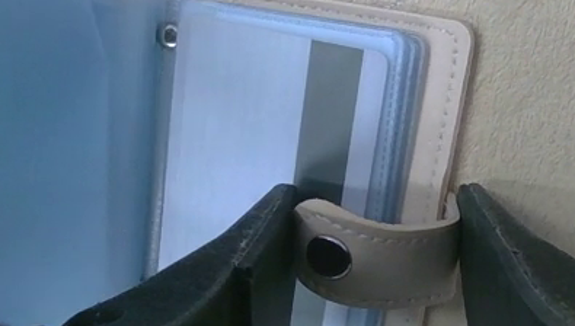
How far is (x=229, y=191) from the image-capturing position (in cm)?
16.6

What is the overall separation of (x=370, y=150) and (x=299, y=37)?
0.032 m

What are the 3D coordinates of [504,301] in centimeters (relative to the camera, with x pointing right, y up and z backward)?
(3.2, -2.1, -9.2)

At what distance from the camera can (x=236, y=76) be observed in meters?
0.158

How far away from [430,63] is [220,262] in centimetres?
7.2

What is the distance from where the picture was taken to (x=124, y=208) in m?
0.162

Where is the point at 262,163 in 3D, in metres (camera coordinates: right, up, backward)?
(-0.006, 0.000, -0.161)

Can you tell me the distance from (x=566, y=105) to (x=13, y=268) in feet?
0.412

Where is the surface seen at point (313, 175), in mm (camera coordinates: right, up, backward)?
(7, -3, -157)

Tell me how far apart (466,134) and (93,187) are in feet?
0.285

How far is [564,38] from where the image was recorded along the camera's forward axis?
0.133 metres

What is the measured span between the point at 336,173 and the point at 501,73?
0.046 m

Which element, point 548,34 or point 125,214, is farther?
point 125,214

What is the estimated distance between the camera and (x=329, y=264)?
141 mm

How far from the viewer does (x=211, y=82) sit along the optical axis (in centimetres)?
16.2

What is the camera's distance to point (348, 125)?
0.149 m

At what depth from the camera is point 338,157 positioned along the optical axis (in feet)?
0.504

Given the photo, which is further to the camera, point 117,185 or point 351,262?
point 117,185

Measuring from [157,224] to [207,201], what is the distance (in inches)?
0.61

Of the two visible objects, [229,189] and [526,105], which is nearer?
[526,105]

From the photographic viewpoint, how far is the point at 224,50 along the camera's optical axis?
0.520 feet
